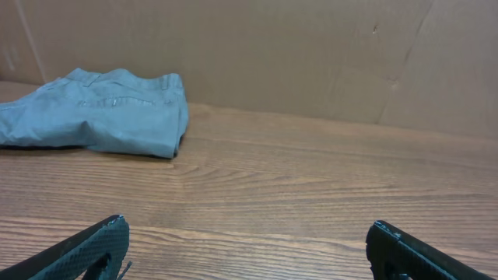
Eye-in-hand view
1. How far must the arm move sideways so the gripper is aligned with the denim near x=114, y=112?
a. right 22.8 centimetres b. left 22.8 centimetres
b
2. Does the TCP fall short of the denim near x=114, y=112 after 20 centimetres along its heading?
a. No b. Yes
b
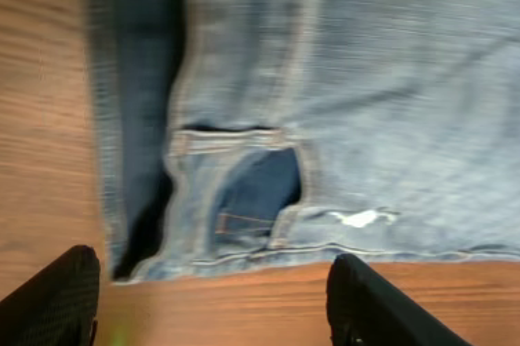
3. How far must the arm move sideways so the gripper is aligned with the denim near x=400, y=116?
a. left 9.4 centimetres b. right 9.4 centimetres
b
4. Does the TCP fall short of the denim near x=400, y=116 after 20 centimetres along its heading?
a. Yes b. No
b
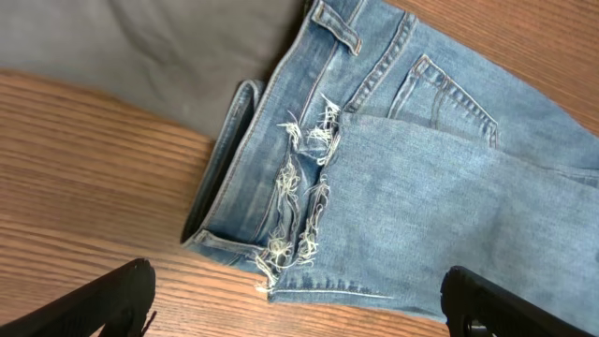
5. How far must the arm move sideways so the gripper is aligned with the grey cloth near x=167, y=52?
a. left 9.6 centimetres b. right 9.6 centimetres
a
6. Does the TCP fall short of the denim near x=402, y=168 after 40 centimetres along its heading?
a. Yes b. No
b
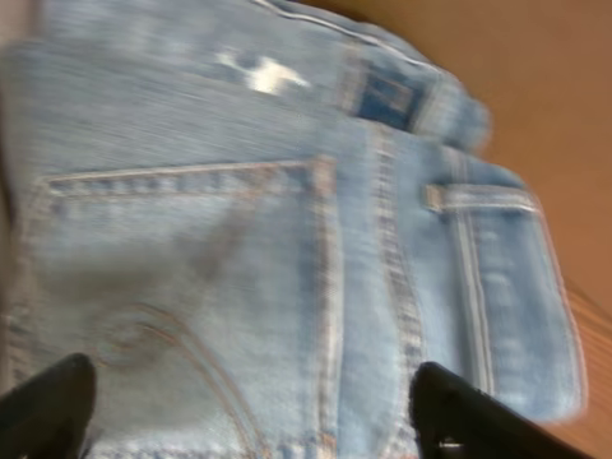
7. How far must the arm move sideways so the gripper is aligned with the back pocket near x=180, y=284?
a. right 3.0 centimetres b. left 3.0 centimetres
b
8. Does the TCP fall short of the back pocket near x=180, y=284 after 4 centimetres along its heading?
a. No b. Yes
b
